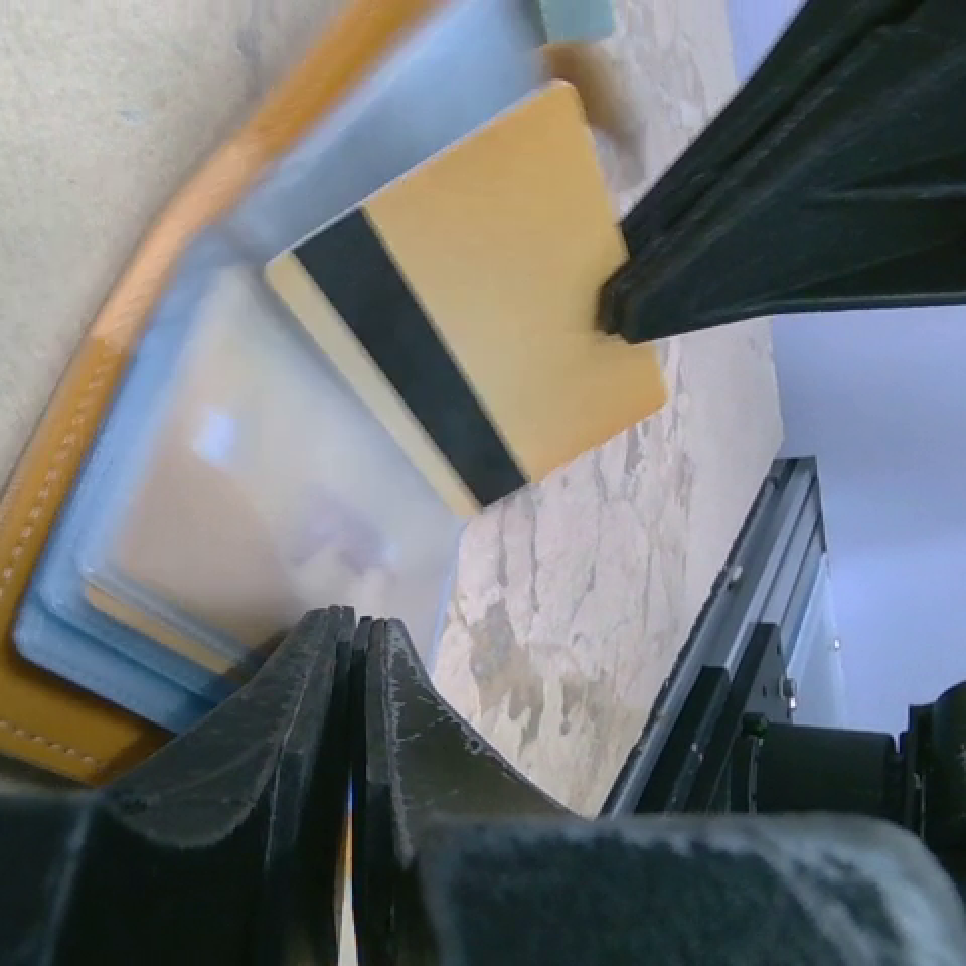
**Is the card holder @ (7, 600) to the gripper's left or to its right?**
Left, that's it.

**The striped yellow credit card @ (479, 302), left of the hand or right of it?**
Pretty sure it's right.

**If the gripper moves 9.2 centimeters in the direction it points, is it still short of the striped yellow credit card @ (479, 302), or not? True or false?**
false

